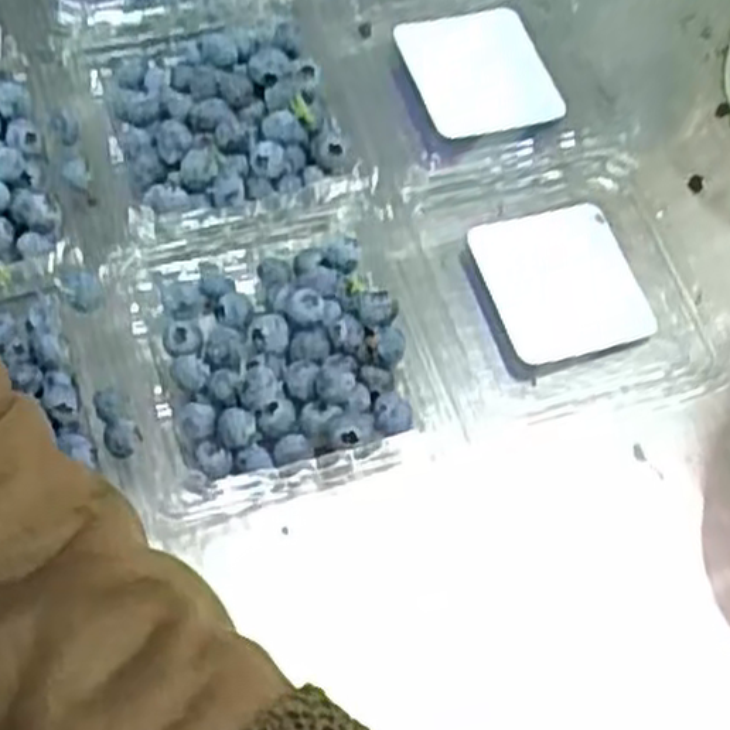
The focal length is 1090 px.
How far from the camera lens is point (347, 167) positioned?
482mm

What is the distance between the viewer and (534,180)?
1.679ft

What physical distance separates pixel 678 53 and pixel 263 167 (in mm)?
222

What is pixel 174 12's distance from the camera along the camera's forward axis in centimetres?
52.2

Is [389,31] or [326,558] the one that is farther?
[389,31]

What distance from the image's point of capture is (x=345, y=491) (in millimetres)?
449

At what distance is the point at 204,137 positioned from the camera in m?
0.49

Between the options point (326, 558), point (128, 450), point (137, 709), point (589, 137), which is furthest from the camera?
point (589, 137)

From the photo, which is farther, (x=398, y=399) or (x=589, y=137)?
(x=589, y=137)

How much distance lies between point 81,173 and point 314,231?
104mm

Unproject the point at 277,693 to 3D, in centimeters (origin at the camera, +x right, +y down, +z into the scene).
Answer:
(-2.2, 8.5, 27.5)

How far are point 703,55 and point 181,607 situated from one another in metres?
0.40

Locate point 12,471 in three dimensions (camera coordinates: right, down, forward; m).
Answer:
(-0.098, 0.030, 0.297)

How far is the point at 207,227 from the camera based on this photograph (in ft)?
1.53

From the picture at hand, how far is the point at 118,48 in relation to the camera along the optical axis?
0.52 meters

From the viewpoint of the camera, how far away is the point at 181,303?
45.4 centimetres

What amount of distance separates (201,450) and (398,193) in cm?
14.6

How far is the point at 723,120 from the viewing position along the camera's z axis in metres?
0.54

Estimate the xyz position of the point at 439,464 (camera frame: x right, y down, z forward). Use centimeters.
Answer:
(3.0, 4.1, 44.6)

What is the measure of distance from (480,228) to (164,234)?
14.0 centimetres

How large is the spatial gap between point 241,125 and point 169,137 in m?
0.03

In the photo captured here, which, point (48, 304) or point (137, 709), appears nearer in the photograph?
point (137, 709)

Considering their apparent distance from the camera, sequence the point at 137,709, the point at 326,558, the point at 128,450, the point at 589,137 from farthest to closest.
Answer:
the point at 589,137 > the point at 326,558 > the point at 128,450 > the point at 137,709
